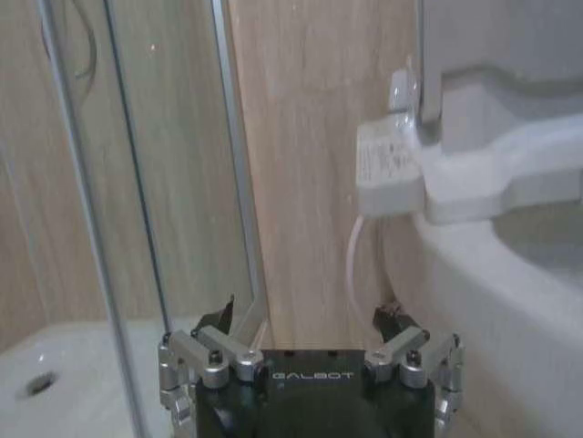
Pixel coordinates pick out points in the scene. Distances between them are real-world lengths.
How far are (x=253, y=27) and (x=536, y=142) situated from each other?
63.7 cm

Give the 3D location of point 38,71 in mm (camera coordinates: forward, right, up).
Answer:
(759, -653, 294)

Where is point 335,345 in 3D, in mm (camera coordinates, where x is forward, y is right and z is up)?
(794, 118, -247)

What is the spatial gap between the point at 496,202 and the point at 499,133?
78mm

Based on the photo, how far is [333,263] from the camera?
0.756 meters

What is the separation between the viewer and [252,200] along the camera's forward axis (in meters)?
0.797

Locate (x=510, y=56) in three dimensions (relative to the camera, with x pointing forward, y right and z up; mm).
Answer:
(352, 266, 152)

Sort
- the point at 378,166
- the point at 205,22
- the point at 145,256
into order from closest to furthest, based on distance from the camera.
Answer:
the point at 378,166
the point at 145,256
the point at 205,22

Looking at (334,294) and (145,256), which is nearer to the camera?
(145,256)

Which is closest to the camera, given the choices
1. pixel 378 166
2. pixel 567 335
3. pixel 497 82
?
pixel 567 335

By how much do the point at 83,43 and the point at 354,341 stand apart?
0.722 m

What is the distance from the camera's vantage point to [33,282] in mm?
905

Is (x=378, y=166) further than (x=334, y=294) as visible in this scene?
No

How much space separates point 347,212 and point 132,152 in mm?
484

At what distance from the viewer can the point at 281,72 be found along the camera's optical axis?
0.742 meters

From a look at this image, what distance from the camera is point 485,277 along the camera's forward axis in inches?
9.48

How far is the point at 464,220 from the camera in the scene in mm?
347

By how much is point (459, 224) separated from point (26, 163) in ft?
3.429

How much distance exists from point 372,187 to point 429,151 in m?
0.190

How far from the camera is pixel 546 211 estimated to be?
340mm

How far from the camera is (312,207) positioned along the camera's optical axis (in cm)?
75.5

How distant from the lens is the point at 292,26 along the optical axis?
2.381 feet

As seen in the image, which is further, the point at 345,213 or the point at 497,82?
the point at 345,213
